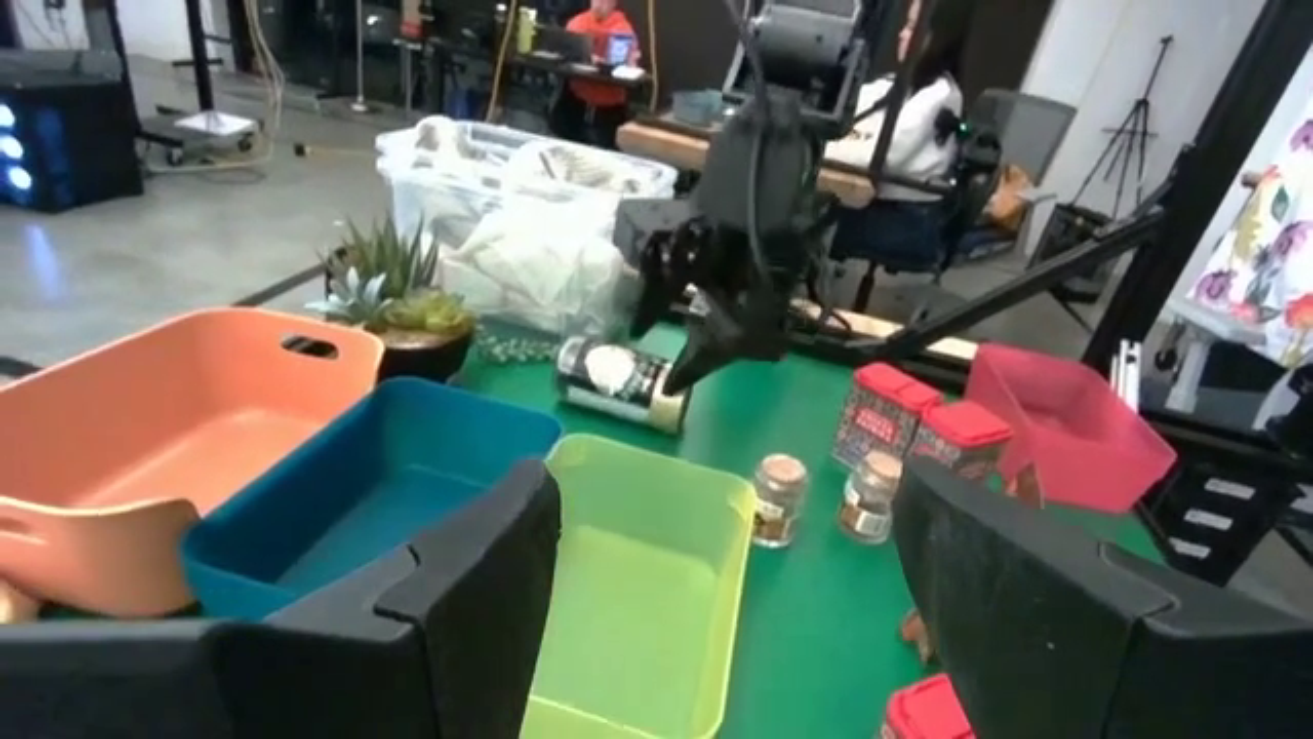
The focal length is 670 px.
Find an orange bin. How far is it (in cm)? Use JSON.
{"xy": [144, 430], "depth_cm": 41.3}
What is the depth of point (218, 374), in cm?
46.0
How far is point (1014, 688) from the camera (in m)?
0.07
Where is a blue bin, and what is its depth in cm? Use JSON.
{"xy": [425, 442], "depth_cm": 45.7}
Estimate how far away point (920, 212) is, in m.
2.26
